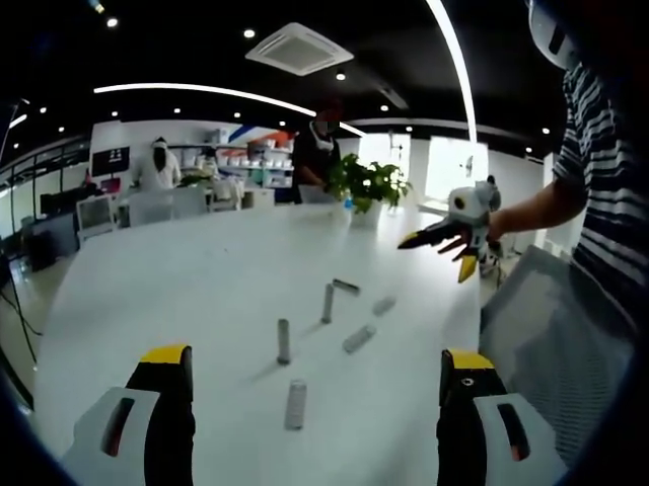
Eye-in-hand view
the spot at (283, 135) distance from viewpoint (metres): 5.083
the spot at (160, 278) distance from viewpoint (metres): 0.349
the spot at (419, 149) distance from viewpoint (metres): 4.418
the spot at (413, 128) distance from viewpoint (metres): 4.381
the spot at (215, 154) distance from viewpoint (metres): 4.222
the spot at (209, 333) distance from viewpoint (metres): 0.241
